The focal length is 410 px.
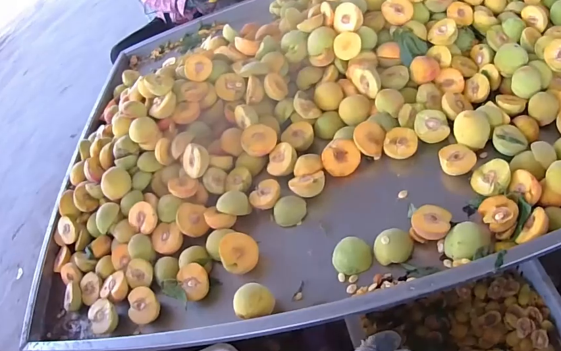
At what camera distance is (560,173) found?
0.497 metres

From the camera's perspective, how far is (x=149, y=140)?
2.644 ft

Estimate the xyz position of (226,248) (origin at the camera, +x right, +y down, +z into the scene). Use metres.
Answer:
(-0.089, 0.117, 0.641)

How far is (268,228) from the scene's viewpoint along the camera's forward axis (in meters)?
0.707

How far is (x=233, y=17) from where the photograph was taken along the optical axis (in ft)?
4.366

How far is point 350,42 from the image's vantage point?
78.5cm

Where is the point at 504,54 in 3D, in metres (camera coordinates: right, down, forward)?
(0.440, -0.240, 0.686)

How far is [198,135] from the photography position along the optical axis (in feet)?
2.789

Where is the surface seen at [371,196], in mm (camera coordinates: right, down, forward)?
(151, 35, 662)

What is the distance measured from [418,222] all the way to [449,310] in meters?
0.244

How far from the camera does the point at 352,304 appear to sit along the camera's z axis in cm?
54.9

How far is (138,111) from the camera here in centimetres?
81.3

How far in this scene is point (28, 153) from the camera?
221.5 centimetres
